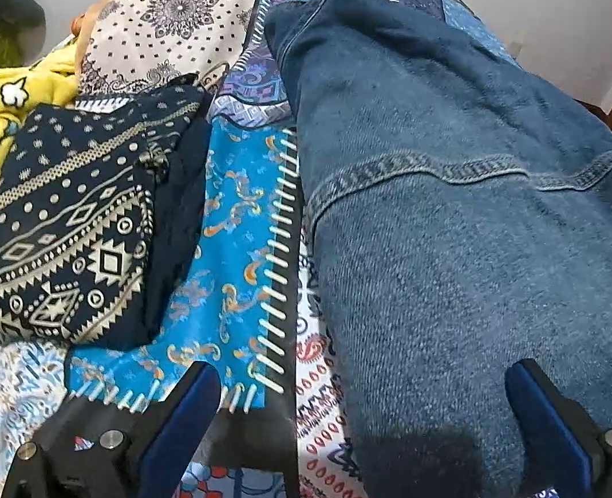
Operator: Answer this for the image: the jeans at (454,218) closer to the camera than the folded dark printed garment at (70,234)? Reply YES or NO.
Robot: YES
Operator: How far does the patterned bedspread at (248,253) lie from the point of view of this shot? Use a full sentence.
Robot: Along the camera's viewing axis, the patterned bedspread at (248,253) is 20.7 centimetres out.
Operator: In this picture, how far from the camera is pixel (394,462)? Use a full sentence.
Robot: Pixel (394,462) has a depth from the camera of 9.5 centimetres.
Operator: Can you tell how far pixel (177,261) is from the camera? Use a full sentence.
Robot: The depth of pixel (177,261) is 21.8 centimetres.
